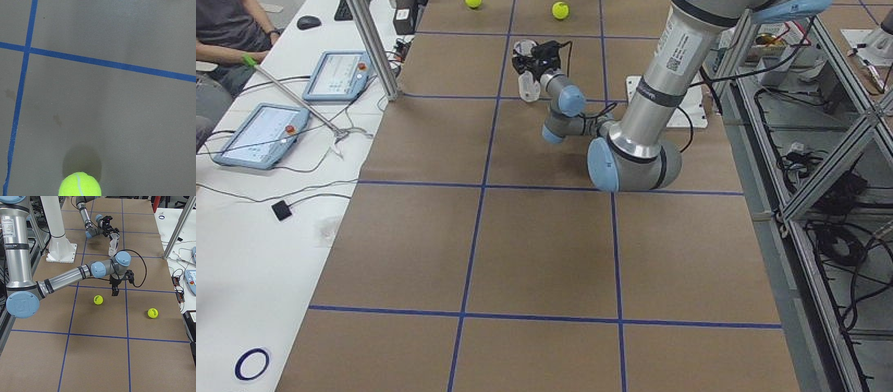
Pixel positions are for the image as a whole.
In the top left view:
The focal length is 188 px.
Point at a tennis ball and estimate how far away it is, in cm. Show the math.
Pixel: (79, 184)
Endpoints: (60, 183), (99, 183)
Apparent size = 99 - 60 = 39 px
Physical size: about 6.2 cm
Distance from the camera = focal length * physical size / apparent size = 188 * 6.2 / 39 = 29.9 cm
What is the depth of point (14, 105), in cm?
34.3
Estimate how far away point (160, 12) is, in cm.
30.3
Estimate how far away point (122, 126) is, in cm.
32.7
